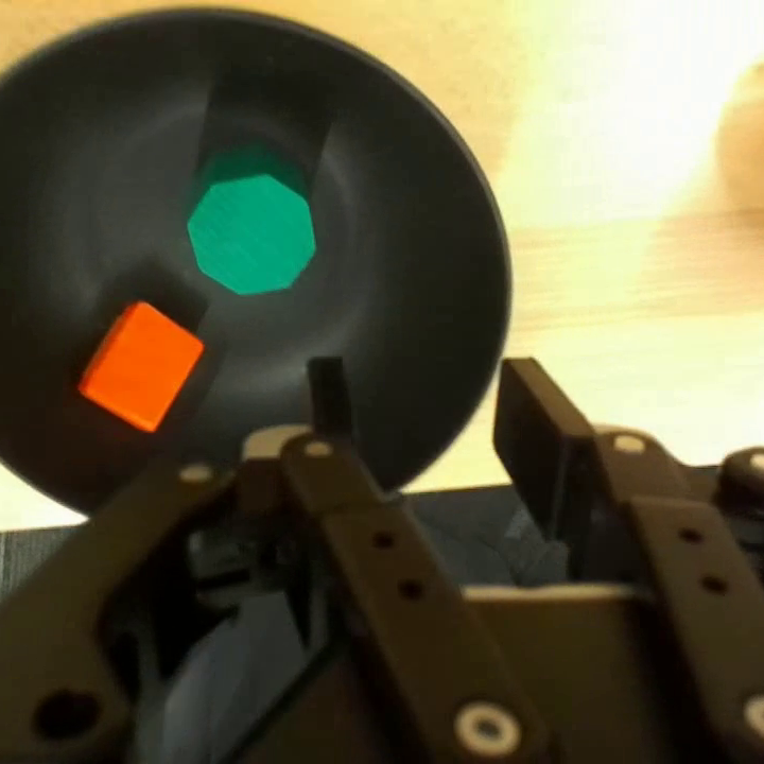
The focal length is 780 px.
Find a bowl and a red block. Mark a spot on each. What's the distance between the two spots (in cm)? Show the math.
Bowl: at (401, 287), depth ≈ 26.8 cm
Red block: at (141, 365), depth ≈ 27.3 cm
Difference across the image ≈ 9.4 cm
Depth difference = 27.3 − 26.8 = 0.5 cm
Distance = √(difference across the image² + depth difference²) = √(9.4² + 0.5²) = 9.4 cm
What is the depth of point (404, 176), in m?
0.243
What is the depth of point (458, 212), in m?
0.226
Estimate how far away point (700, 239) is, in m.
0.289
